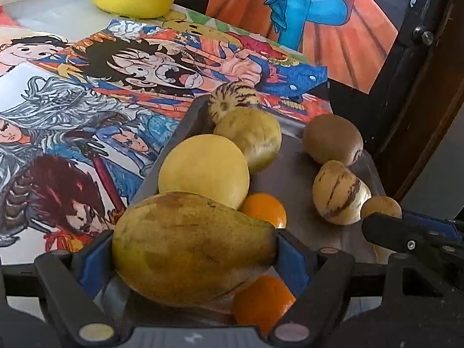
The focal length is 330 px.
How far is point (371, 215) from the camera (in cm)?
18.3
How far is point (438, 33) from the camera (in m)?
0.813
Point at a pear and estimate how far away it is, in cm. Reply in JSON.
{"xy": [192, 248], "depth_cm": 11.7}
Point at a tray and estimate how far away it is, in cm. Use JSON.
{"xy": [286, 171], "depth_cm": 29.4}
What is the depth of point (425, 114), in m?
0.831
